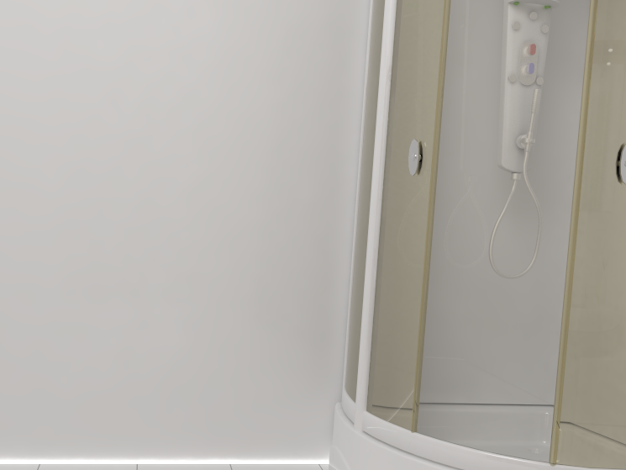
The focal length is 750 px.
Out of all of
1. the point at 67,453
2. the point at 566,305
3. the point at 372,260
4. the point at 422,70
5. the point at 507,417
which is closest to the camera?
the point at 566,305

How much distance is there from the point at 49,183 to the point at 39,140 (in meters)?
0.15

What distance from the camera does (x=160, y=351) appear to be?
2625 millimetres

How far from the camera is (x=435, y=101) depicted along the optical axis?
2.20 metres

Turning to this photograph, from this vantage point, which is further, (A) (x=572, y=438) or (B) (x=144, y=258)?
(B) (x=144, y=258)

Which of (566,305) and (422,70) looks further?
(422,70)

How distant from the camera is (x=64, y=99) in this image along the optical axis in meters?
2.51

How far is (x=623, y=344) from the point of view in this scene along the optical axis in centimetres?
201

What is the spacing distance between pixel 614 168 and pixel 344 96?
1058mm

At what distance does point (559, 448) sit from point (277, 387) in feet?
3.49

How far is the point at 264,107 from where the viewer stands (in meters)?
2.66

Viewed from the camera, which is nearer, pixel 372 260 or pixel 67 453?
pixel 372 260

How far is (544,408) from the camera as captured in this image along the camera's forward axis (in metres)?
2.91

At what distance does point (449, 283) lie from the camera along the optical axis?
283 centimetres

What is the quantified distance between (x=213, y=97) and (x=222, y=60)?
0.44 feet

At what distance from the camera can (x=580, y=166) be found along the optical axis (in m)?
1.99

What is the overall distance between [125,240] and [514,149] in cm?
140

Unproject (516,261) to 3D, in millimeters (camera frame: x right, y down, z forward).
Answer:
(777, 103, 2883)

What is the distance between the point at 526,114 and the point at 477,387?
1036 mm

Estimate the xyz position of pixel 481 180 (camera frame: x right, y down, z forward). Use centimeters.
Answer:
(63, -20, 283)

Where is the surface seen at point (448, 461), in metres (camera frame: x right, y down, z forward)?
(0.39, 0.65, 2.13)

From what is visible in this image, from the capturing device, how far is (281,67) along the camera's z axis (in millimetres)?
2670

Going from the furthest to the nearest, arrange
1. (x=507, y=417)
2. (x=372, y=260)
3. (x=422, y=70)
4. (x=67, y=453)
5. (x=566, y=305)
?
1. (x=507, y=417)
2. (x=67, y=453)
3. (x=372, y=260)
4. (x=422, y=70)
5. (x=566, y=305)
